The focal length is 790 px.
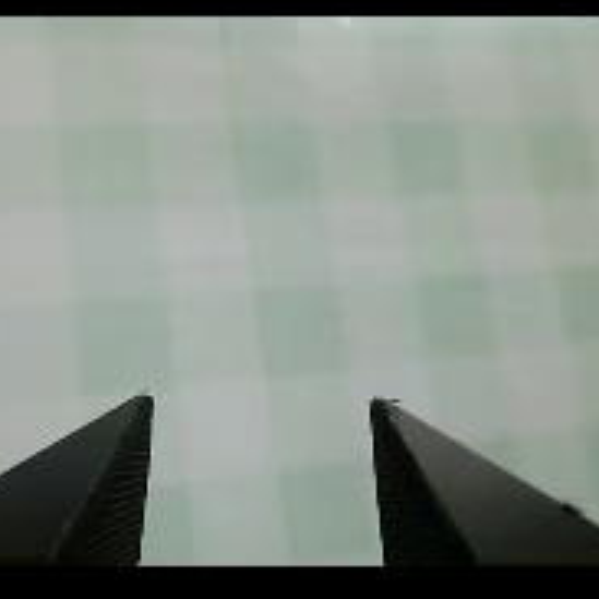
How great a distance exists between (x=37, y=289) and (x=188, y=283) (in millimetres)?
62

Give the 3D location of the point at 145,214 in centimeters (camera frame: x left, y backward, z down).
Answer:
(6.6, -33.3, -3.6)

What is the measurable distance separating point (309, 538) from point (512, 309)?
0.148m

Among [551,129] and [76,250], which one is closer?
[76,250]

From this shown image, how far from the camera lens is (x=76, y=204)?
12.77 inches

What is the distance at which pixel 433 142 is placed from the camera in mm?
388

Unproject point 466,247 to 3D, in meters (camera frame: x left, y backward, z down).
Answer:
(-0.080, -0.383, -0.025)

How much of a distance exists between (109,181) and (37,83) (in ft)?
0.166

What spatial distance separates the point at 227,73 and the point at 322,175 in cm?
6.3

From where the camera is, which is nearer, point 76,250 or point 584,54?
point 76,250

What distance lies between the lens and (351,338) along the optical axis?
354mm

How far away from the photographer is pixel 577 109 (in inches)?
16.59

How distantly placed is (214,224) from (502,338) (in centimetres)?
14.8

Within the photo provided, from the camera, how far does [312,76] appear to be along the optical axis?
0.372 m

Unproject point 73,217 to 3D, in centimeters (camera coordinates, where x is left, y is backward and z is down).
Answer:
(9.3, -32.3, -3.4)

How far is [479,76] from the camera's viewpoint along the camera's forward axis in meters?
0.404

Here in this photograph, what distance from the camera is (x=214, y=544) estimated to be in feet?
1.034

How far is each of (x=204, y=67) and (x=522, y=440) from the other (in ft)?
0.742

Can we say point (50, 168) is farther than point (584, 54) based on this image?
No

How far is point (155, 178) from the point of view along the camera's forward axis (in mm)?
338

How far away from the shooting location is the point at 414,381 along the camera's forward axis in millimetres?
360
